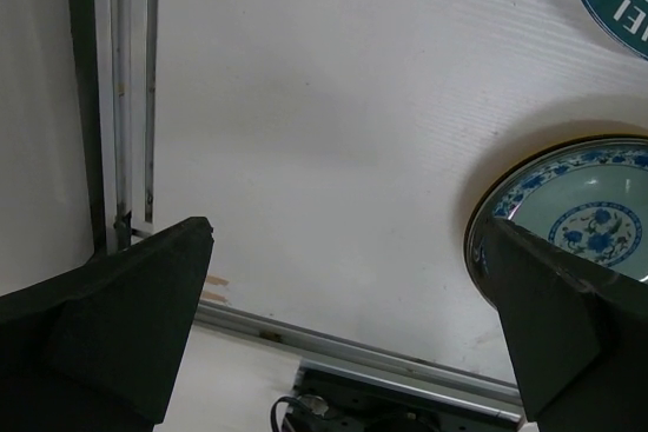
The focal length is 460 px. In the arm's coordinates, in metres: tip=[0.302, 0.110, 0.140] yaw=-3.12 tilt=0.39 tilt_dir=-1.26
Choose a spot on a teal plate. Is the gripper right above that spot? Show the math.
Teal plate: pixel (636, 205)
Spot straight below the gripper: (377, 95)
Gap right in the picture: about 0.152 m
Gap up in the picture: about -0.059 m
Picture right, in the arm's axes = (cos(yaw), sin(yaw)) = (cos(-3.12), sin(-3.12)) = (-1.000, -0.022)
Picture up, in the arm's axes = (-sin(yaw), cos(yaw)) = (0.022, -1.000)
Move = gap right * picture right + gap up * picture up = 0.152 * (-1.000, -0.022) + (-0.059) * (0.022, -1.000) = (-0.153, 0.056) m
Goal = tip + move = (0.302, 0.110) + (-0.153, 0.056) = (0.149, 0.166) m
Length of the move = sqrt((-0.153)^2 + 0.056^2) = 0.163 m
Lined up (within 0.02 m)? 0.163 >= 0.02, so no
